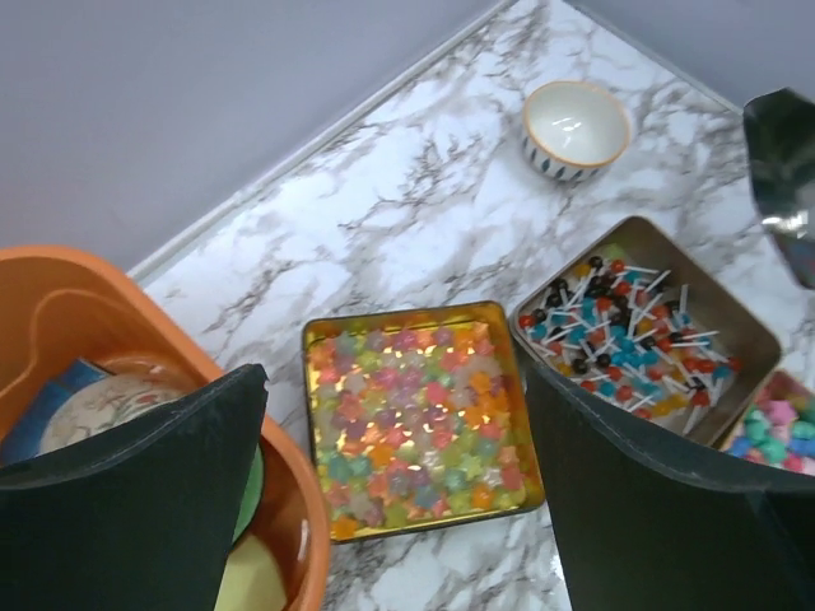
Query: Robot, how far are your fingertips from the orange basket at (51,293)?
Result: 275 millimeters in a straight line.
